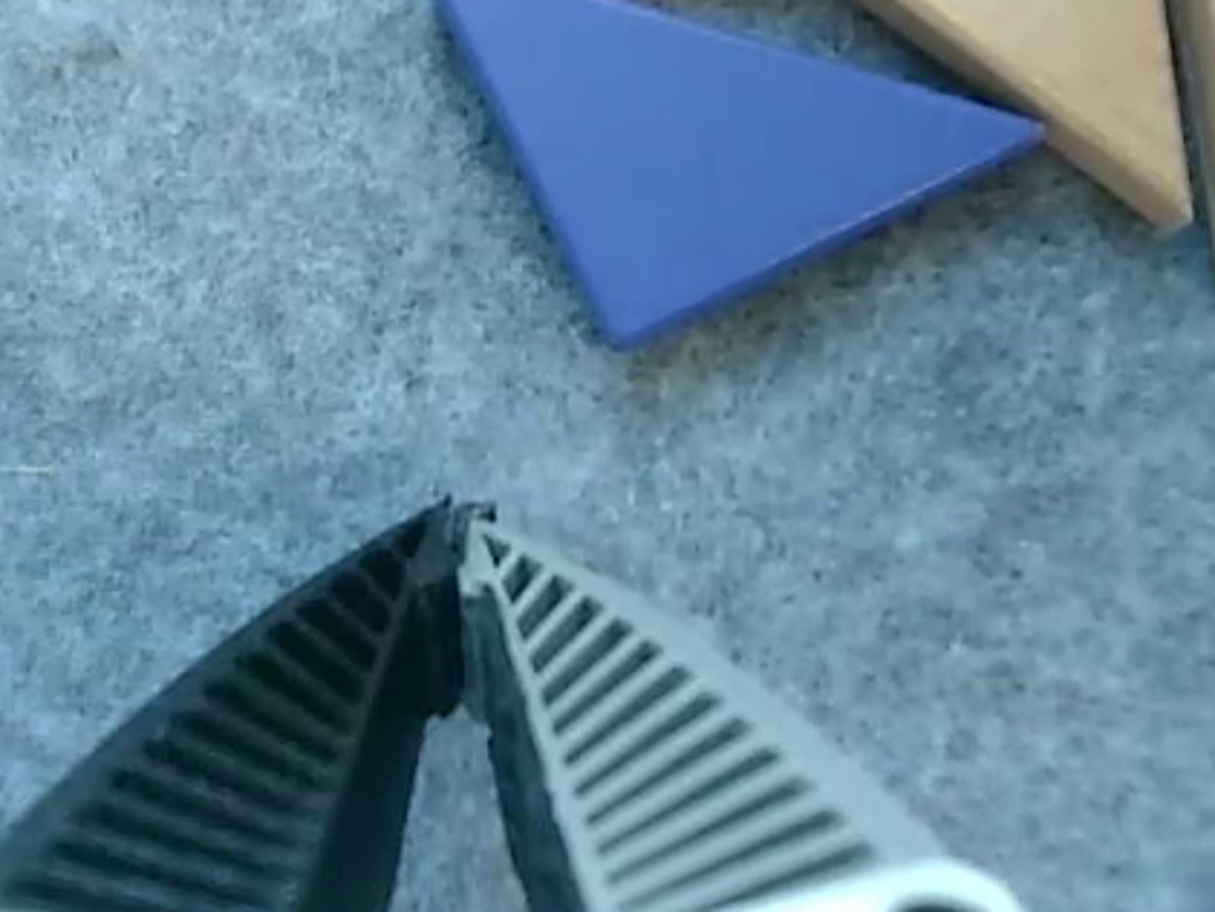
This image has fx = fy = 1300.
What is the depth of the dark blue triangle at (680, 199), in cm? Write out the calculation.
True span: about 3.2 cm
Opposite edges: (637, 345), (730, 32)
Apparent span = sqrt((730 - 637)^2 + (345 - 32)^2) = 327 px
Depth = focal length * true span / apparent span = 1300 * 3.2 / 327 = 12.7 cm
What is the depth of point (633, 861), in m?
0.08
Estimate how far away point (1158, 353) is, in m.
0.13
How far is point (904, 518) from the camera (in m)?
0.13
